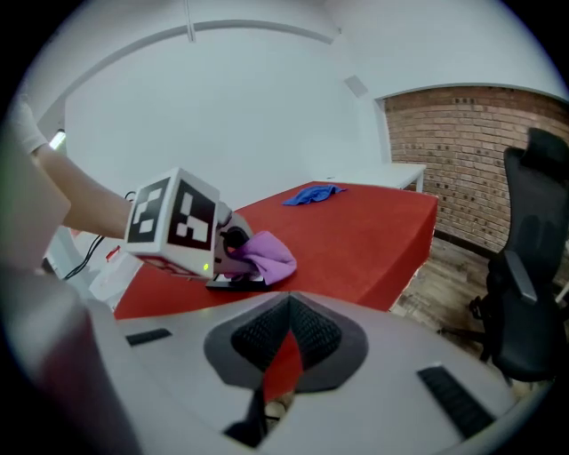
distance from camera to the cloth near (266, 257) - 9.0 inches
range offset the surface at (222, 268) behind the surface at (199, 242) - 2.5 inches
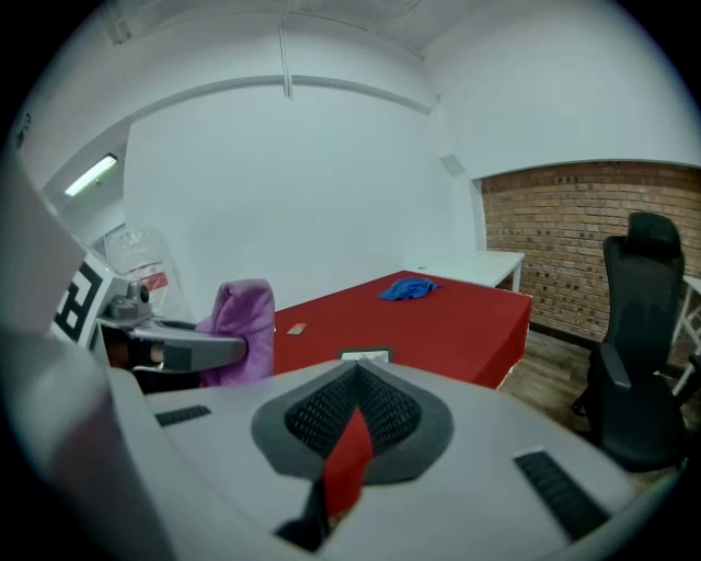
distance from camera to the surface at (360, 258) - 39.3 inches
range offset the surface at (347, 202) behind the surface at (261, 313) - 30.0 inches
